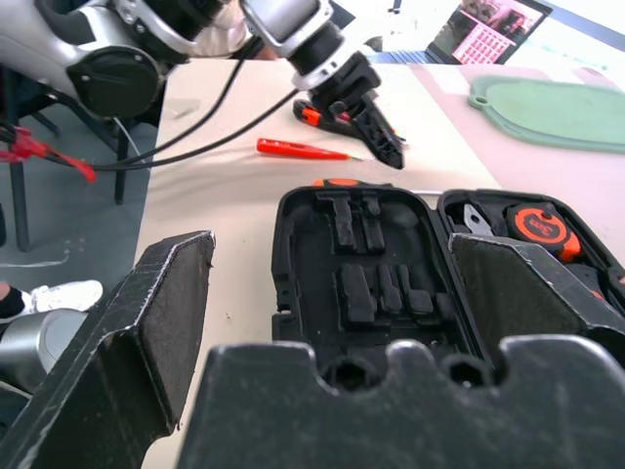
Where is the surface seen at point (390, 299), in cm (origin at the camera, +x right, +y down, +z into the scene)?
(6.0, 5.0, 28.8)

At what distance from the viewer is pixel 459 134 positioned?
52.7 cm

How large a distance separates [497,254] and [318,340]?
0.206 meters

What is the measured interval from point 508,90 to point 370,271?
498mm

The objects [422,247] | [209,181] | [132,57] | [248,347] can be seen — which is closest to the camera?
[248,347]

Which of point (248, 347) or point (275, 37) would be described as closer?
point (248, 347)

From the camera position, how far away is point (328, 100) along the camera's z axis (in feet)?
1.154

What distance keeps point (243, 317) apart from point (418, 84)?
0.507 m

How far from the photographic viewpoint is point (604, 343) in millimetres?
57

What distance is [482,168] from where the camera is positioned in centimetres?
47.2

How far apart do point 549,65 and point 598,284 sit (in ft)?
1.989

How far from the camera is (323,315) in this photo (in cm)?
28.8

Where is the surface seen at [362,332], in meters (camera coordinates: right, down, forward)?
(0.038, 0.073, 0.280)

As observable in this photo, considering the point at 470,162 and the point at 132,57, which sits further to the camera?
the point at 470,162

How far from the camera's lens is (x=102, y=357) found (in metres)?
0.055

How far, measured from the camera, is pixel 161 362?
0.064 metres

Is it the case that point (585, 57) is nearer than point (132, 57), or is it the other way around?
point (132, 57)

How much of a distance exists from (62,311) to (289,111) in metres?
0.360

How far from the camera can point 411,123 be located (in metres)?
0.535

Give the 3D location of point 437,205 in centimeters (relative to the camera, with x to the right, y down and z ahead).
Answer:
(12.0, -2.5, 36.2)

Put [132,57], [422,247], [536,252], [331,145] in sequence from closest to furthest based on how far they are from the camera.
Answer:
[536,252] → [132,57] → [422,247] → [331,145]

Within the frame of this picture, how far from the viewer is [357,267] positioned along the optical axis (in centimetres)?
30.6

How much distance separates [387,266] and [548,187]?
276mm
